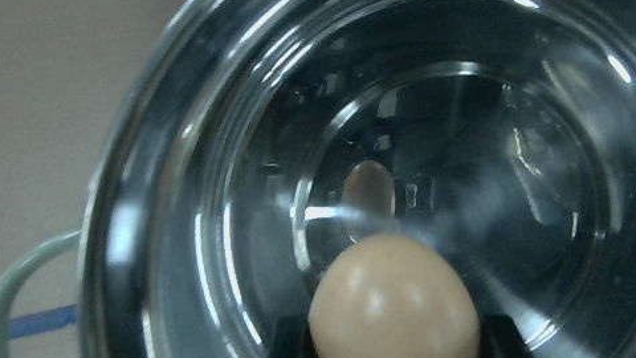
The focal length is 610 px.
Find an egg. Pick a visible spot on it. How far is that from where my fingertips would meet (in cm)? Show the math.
Where the fingertips would meet: pixel (392, 354), depth: about 16.0 cm
Egg: pixel (392, 317), depth: about 14.3 cm
Forward = object depth - fingertip depth = 14.3 - 16.0 = -1.7 cm
Right of the fingertips: about -0.1 cm
Down from the fingertips: about -1.5 cm
Distance = sqrt(forward^2 + right^2 + down^2) = sqrt((-1.7)^2 + (-0.1)^2 + (-1.5)^2) = 2.3 cm
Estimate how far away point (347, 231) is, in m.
0.260
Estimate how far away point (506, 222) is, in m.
0.263
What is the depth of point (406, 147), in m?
0.259
